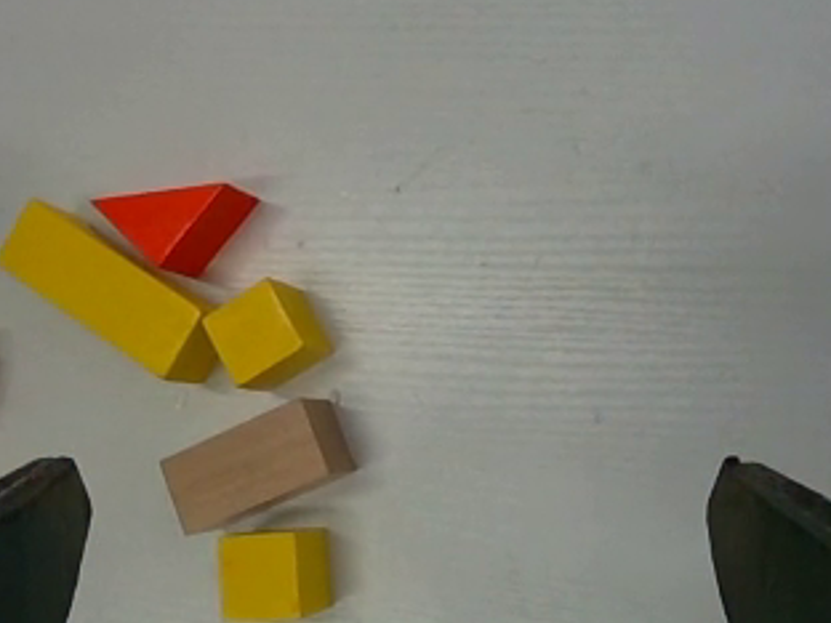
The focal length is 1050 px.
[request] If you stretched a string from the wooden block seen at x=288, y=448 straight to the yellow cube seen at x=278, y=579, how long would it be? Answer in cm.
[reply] My estimate is 3.7 centimeters.
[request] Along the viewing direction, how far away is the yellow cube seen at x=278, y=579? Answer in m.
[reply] About 0.299 meters from the camera.
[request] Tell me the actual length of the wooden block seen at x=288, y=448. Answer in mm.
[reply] Maybe 54 millimeters.
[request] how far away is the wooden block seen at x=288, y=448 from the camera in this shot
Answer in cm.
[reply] Estimated at 30.3 centimeters.
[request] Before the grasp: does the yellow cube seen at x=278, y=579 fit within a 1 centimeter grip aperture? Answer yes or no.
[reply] no
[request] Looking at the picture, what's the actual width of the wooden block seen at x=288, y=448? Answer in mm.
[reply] Just about 25 millimeters.
